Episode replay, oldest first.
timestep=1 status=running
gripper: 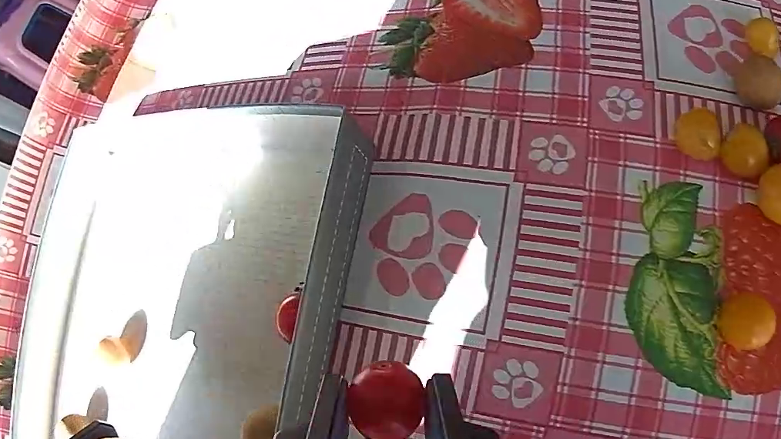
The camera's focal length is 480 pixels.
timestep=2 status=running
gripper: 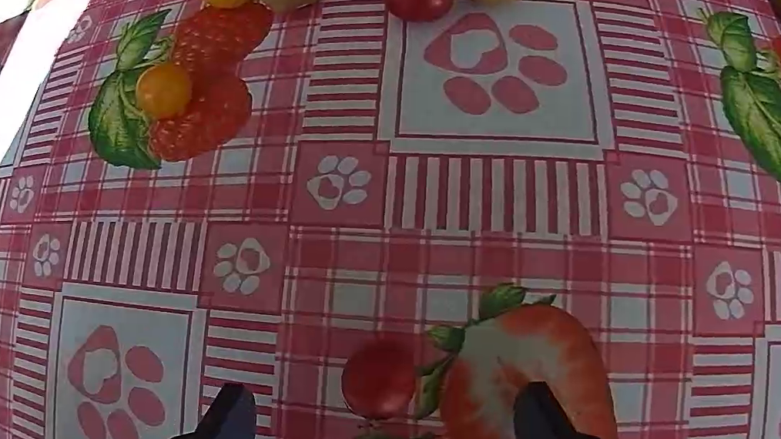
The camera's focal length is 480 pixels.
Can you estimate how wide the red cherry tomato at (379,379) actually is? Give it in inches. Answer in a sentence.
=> It measures about 0.8 inches.
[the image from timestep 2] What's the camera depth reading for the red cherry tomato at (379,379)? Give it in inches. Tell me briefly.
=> Around 4.8 inches.
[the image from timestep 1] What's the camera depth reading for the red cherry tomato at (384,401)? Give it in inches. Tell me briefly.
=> Close to 4.5 inches.
